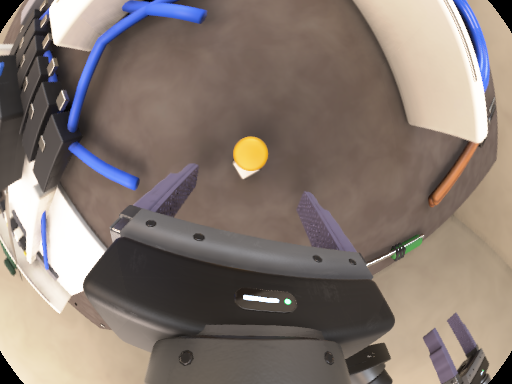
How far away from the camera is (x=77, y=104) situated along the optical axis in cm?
12.0

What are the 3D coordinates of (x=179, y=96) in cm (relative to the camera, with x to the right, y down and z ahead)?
(-8.2, -10.2, 16.4)

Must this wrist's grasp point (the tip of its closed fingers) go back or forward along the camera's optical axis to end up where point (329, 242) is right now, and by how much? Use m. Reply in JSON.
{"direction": "back", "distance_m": 0.069}

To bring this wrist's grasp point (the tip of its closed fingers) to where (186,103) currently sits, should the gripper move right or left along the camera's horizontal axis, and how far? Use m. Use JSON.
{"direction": "left", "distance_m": 0.068}

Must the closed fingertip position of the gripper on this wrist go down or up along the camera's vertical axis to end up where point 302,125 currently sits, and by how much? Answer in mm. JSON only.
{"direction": "up", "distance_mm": 68}

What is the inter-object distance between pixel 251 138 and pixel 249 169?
0.029 m

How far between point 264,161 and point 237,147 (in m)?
0.027

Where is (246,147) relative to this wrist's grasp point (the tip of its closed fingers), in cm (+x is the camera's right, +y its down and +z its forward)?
(-0.2, -3.6, -2.9)

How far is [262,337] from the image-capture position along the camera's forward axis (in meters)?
0.031

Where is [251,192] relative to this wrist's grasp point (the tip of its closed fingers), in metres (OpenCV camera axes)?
(0.001, 0.004, 0.027)

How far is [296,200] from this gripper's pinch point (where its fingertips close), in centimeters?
6.6

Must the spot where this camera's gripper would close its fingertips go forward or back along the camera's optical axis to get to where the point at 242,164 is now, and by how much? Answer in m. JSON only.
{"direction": "back", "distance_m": 0.022}

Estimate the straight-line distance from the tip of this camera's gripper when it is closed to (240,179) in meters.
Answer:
0.025

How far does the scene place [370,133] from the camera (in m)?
0.183

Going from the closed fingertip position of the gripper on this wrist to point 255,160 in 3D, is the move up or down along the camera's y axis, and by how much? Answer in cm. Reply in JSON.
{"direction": "up", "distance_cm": 2.5}

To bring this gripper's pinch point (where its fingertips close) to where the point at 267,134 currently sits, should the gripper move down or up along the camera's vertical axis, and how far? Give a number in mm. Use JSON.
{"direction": "up", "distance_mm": 57}

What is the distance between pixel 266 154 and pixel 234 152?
0.029m

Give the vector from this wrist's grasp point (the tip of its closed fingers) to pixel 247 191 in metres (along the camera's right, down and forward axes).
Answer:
(-0.004, 0.003, 0.026)

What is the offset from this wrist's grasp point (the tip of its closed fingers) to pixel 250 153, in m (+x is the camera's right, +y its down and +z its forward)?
(0.001, -0.031, -0.026)

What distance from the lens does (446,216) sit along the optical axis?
0.248 meters
